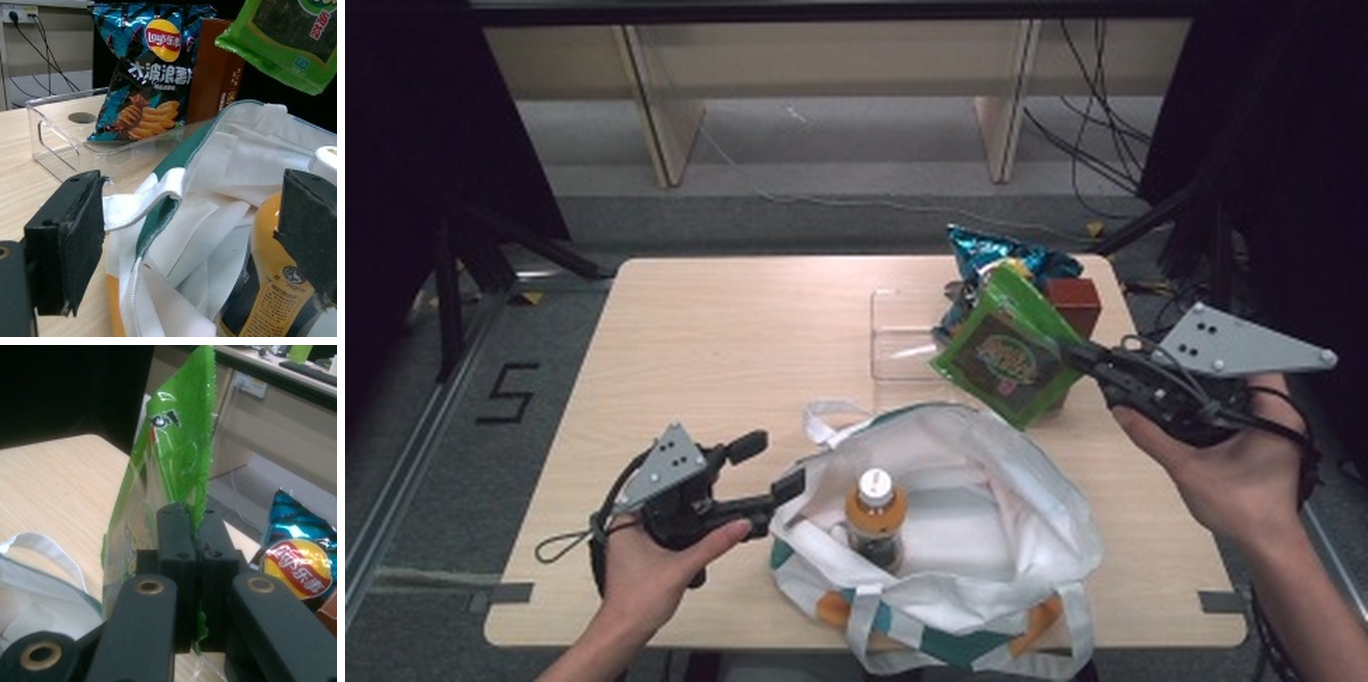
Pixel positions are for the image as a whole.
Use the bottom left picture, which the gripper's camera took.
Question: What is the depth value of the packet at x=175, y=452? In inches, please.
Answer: about 4.9 in

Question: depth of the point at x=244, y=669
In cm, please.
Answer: about 7.0 cm

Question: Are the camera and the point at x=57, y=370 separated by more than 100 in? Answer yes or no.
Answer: no

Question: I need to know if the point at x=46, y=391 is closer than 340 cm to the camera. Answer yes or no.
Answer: yes

